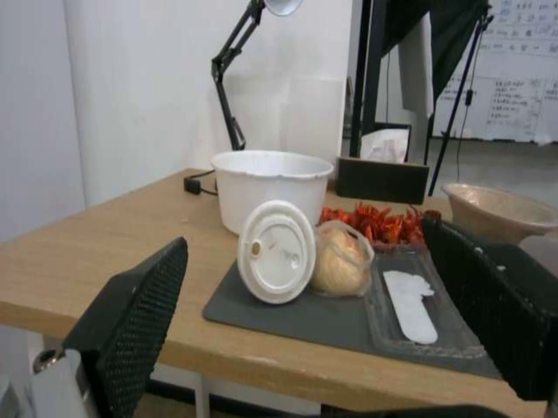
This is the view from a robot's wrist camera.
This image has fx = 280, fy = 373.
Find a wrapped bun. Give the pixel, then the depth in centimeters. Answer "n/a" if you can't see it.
(342,260), 32.8 centimeters
